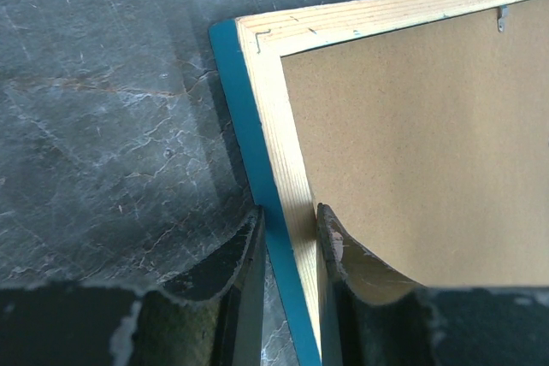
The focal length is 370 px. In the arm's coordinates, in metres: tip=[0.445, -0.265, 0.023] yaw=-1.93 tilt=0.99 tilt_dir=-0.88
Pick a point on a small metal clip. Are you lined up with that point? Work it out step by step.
Small metal clip: at (502, 8)
Where the gripper would land, going straight down: (291, 214)
Error right in the picture ≈ 0.172 m
Error up in the picture ≈ 0.117 m
Picture right, in the arm's axes = (cos(yaw), sin(yaw)) = (cos(-1.93), sin(-1.93)) = (-0.352, -0.936)
Picture up, in the arm's axes = (-sin(yaw), cos(yaw)) = (0.936, -0.352)
Move = error right × picture right + error up × picture up = 0.172 × (-0.352, -0.936) + 0.117 × (0.936, -0.352) = (0.049, -0.202) m
Goal = tip + move = (0.445, -0.265) + (0.049, -0.202) = (0.494, -0.467) m
Length of the move = √(0.049² + (-0.202)²) = 0.208 m
Lined up (within 0.02 m)? 0.208 ≥ 0.02, so no
